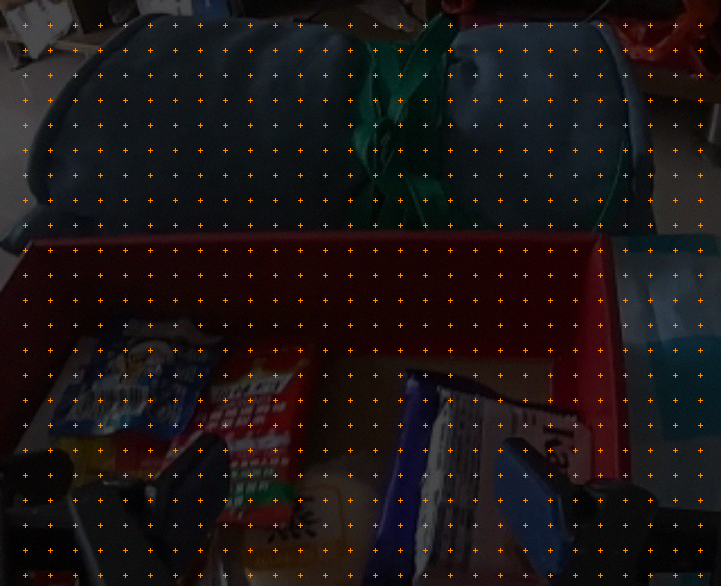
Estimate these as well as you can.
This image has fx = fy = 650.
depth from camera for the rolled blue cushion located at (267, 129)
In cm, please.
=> 34.4 centimetres
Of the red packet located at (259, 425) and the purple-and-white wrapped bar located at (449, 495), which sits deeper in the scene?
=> the red packet
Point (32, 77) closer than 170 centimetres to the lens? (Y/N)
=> Y
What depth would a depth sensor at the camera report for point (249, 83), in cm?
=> 36.3 centimetres
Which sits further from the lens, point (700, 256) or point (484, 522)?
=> point (700, 256)
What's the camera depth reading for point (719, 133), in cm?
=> 74.9 centimetres
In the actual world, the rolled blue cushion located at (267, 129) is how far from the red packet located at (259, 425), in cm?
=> 17.1 centimetres
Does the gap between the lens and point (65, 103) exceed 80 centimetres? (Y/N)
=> N
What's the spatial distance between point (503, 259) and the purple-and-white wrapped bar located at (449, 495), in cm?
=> 10.3 centimetres
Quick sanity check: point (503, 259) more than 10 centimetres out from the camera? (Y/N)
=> Y
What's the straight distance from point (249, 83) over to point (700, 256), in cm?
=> 27.2 centimetres
